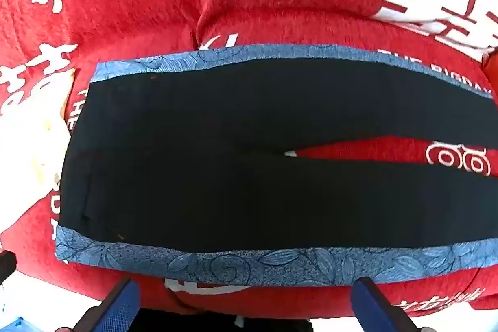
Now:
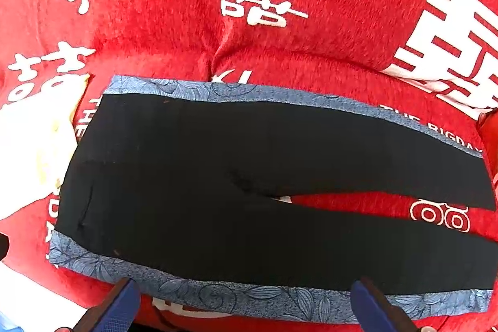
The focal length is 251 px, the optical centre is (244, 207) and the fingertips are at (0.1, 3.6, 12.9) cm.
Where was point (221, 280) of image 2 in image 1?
[232, 250]
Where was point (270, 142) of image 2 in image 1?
[266, 98]
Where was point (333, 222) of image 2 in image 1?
[345, 173]
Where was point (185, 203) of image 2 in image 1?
[184, 174]
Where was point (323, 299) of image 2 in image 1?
[344, 258]
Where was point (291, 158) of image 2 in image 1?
[290, 112]
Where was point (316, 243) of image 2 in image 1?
[329, 197]
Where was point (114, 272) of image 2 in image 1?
[121, 257]
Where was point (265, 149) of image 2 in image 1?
[261, 107]
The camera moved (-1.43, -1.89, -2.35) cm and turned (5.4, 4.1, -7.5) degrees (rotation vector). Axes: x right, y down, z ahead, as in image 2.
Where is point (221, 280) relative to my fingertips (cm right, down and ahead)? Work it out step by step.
Match in image 1: (232, 250)
Lens distortion: small
Without the rotation = (232, 250) rotated by (-5.4, -4.1, 7.5) degrees = (206, 272)
Parallax in x = 206 − 221 = -15 px
Pixels from centre = 206 − 244 = -38 px
Depth = (focal length × move right − pixels from centre × move ahead) / parallax = (251 × (-1.43) − (-38) × (-2.35)) / (-15) = (-358.93 − 89.3) / (-15) = -448.23 / (-15) = 29.9 cm
Right of the camera ≈ -2.8 cm
Down from the camera ≈ 9.0 cm
From the fingertips = (right, down, depth) − fingertips = (-2.8, 9.0, 29.9) − (0.1, 3.6, 12.9) = (-2.9, 5.4, 17.0) cm
Between the fingers? no
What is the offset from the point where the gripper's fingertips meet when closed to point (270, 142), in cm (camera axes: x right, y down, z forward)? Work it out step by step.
Match in image 1: (266, 98)
Lens distortion: too large to triangulate
Depth ≈ 35.4 cm
Right of the camera ≈ 3.7 cm
Down from the camera ≈ -9.5 cm
From the fingertips = (right, down, depth) − fingertips = (3.7, -9.5, 35.4) − (0.1, 3.6, 12.9) = (3.6, -13.1, 22.5) cm
Between the fingers? no
